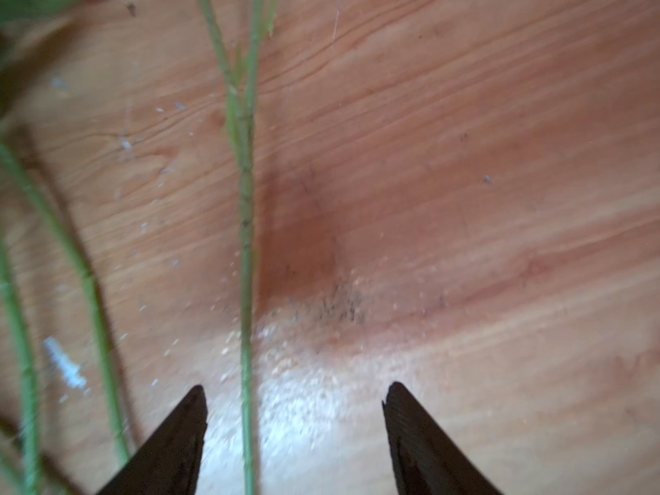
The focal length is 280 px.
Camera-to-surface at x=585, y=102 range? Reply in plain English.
Approximately 5.4 inches.

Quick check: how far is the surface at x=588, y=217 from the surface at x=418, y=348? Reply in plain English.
The distance is about 3.8 inches.

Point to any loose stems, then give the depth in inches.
x=3, y=274, 4.6 inches

